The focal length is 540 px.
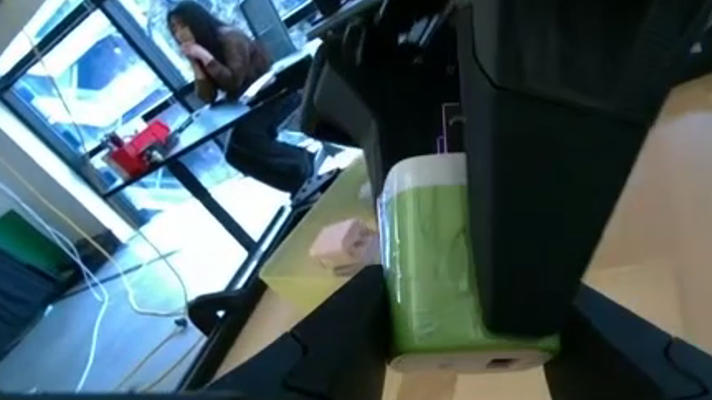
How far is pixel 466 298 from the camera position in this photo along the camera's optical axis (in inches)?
3.38

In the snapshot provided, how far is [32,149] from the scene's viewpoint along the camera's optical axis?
4.92 m

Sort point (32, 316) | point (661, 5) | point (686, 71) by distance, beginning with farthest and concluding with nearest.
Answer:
point (32, 316) → point (686, 71) → point (661, 5)

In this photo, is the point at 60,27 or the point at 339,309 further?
the point at 60,27

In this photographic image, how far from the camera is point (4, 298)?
181.94 inches

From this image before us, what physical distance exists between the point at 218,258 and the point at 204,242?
508mm

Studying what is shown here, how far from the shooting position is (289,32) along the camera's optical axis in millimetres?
3174

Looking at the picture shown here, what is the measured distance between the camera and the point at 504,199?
7.6cm

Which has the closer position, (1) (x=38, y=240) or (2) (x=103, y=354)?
(2) (x=103, y=354)

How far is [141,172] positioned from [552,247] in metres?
2.83

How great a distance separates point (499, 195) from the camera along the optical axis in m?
0.08

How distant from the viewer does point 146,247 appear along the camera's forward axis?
16.103ft

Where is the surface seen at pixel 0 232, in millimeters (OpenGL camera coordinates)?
(-2963, -271, -4793)

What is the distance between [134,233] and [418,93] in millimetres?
5570

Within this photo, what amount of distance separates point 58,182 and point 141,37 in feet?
5.77

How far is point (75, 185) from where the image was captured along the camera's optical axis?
5092mm

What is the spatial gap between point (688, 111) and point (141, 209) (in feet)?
16.56

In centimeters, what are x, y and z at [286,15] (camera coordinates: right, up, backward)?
(-40.1, 109.2, -321.7)

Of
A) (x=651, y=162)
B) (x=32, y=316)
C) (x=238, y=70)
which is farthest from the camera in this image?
(x=32, y=316)

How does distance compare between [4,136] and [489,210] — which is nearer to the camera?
[489,210]

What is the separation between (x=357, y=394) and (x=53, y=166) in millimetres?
5613

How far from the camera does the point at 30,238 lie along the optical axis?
4920mm

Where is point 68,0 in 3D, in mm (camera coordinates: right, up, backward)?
(-2058, 1438, -4058)
